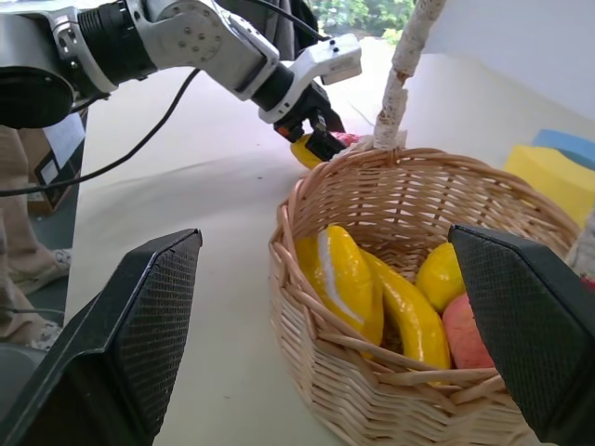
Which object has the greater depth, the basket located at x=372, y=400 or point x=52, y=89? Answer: Of the basket located at x=372, y=400 and point x=52, y=89, the one sitting further away is point x=52, y=89.
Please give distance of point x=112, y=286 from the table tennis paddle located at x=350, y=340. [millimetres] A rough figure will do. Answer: I can't tell, because I don't see any table tennis paddle.
